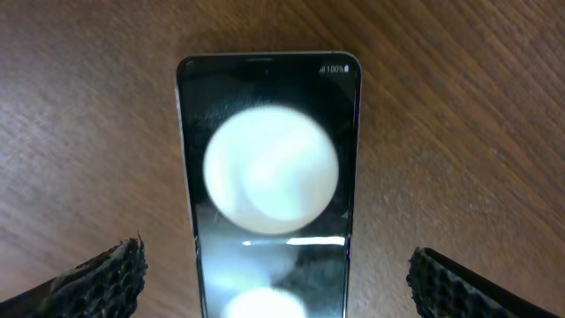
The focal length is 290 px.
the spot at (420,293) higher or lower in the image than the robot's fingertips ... lower
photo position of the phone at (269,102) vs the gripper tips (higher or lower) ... higher
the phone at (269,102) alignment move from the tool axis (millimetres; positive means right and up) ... -5, 42
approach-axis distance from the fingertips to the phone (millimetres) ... 43
